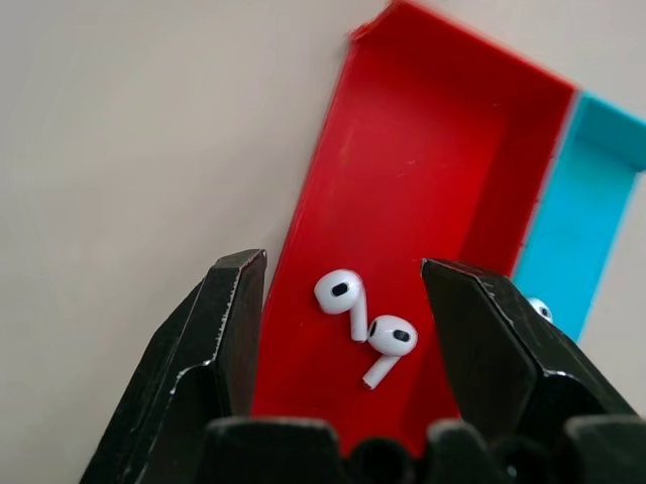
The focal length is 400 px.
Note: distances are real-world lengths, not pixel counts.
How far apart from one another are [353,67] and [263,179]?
5.8 cm

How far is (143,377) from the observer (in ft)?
0.197

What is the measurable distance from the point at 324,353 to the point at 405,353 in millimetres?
34

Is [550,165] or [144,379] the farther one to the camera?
[550,165]

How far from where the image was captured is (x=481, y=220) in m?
0.176

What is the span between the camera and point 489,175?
0.180 metres

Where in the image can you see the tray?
(434,191)

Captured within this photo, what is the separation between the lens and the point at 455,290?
0.084 metres

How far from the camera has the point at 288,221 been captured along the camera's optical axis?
15.5 cm

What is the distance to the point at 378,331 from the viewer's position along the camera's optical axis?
16.3cm

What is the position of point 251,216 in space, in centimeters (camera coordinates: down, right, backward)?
(-1.0, -2.5, -15.1)

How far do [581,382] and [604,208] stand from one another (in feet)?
0.569

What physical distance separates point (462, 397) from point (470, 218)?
11.7 centimetres

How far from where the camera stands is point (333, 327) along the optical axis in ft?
0.541

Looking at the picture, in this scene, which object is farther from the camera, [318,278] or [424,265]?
[318,278]

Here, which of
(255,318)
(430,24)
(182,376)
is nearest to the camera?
(182,376)

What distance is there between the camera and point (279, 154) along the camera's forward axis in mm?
153

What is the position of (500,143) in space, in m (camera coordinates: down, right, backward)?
(-0.045, 0.083, -0.180)
